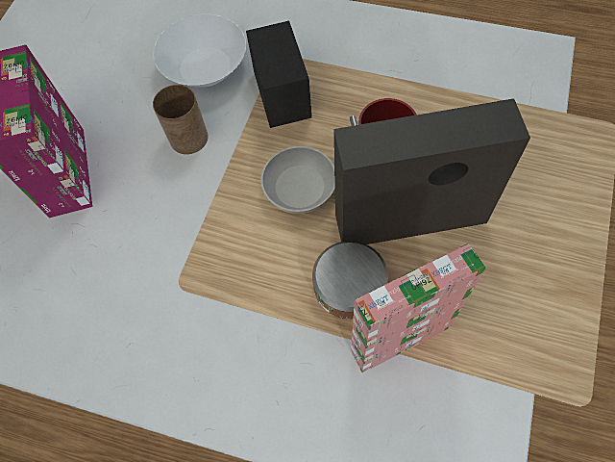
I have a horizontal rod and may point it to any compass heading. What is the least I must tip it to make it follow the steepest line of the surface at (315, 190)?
0°.
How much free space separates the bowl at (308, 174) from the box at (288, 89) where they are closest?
5 centimeters.
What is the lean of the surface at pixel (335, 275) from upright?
90°.
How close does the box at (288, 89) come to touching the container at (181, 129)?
8 centimeters.
